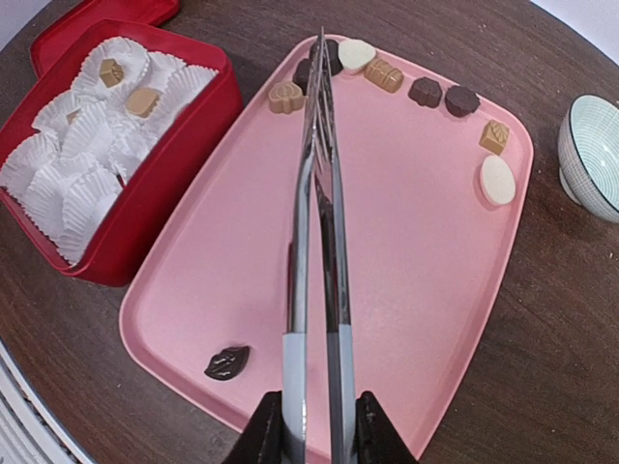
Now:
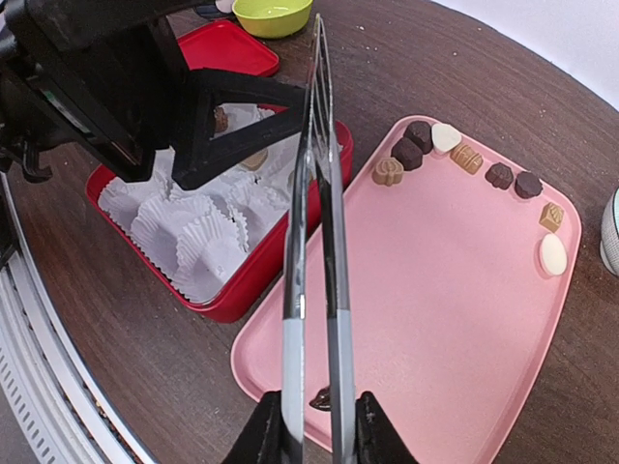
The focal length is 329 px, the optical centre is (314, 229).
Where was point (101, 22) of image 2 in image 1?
moved
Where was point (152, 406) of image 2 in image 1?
[64, 384]
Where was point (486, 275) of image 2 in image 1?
[412, 207]
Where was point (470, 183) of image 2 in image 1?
[390, 103]
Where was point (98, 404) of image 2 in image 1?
[21, 388]
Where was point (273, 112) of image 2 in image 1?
[163, 54]
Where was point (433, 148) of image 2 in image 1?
[342, 67]
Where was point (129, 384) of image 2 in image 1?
[42, 363]
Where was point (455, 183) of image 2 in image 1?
[369, 103]
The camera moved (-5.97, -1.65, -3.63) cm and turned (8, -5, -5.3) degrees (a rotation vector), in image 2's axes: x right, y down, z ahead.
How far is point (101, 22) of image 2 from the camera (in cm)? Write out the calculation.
Match in image 1: it moved, so can't triangulate
Depth ≈ 5.7 cm
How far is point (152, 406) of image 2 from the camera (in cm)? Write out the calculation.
Match in image 1: (64, 384)
Lens distortion: too large to triangulate
Depth ≈ 22.4 cm
